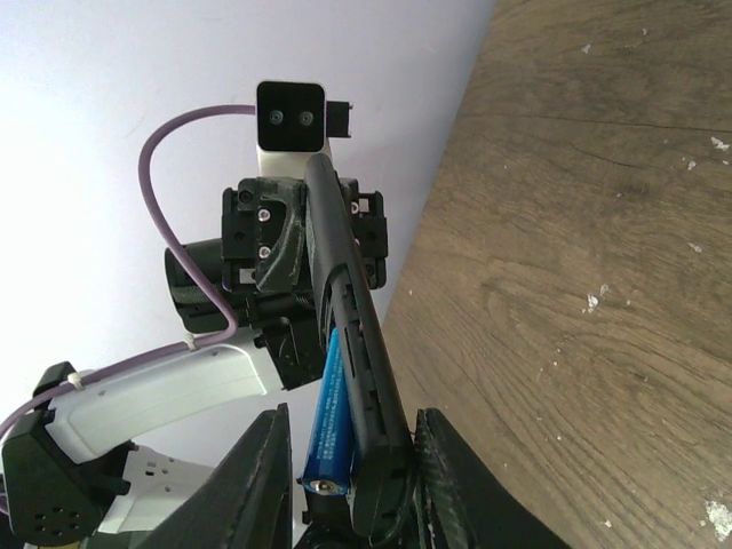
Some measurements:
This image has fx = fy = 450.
How far back from the lens is pixel 407,64, in cm? No need to be exact.
Answer:
In this image, the depth of pixel 407,64 is roughly 66 centimeters.
Is pixel 61,308 farther from the camera than pixel 94,431, or is it the other way around?
Answer:
Looking at pixel 61,308 and pixel 94,431, the one further back is pixel 61,308.
closer to camera: pixel 371,245 or pixel 240,21?
Answer:
In the depth comparison of pixel 371,245 and pixel 240,21, the closer one is pixel 371,245.
